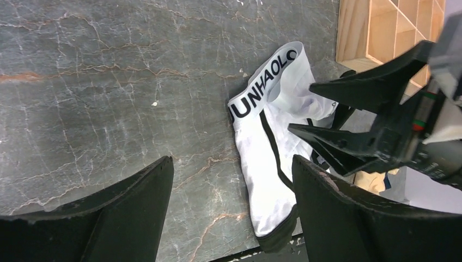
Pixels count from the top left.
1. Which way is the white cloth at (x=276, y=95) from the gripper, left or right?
right
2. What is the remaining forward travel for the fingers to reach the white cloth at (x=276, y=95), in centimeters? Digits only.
12.2
